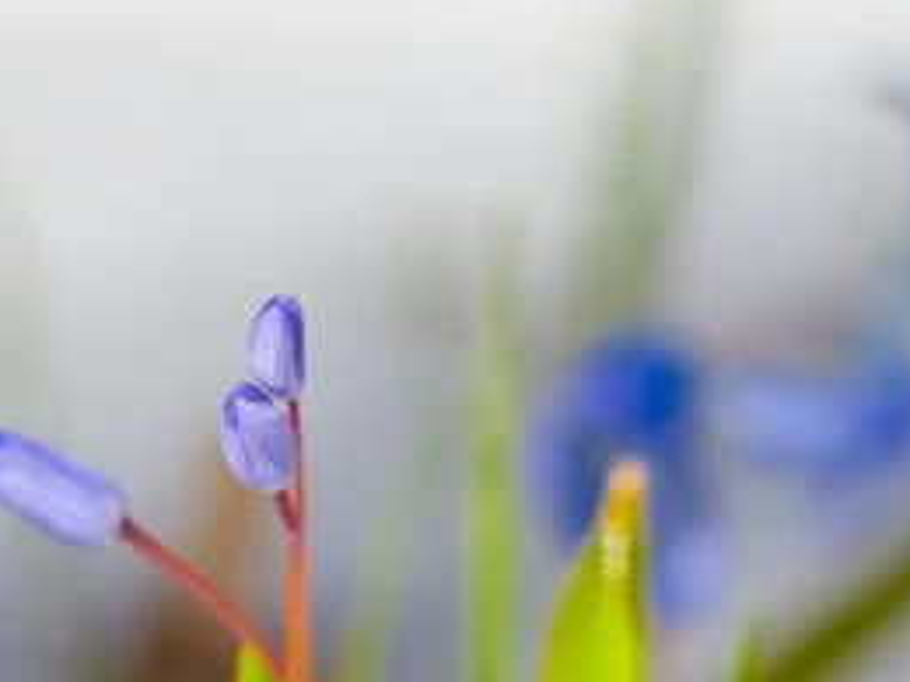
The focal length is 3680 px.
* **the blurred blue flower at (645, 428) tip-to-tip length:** 20 millimetres
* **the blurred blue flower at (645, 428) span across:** 12 millimetres
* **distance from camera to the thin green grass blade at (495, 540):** 241 millimetres
